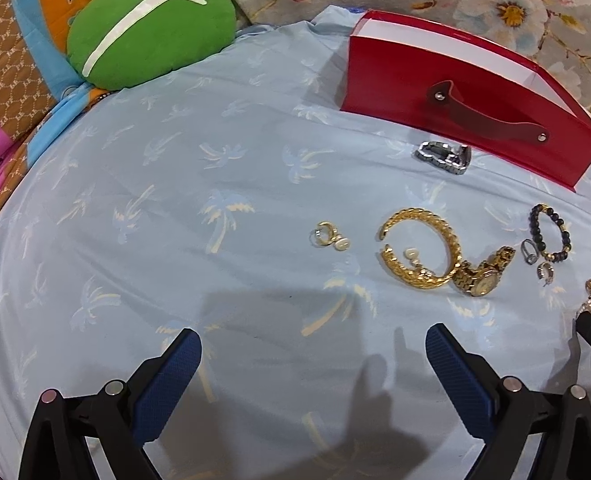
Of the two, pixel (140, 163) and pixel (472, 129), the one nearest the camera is pixel (472, 129).
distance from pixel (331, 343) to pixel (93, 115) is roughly forty-nine centimetres
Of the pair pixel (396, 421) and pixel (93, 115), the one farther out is pixel (93, 115).
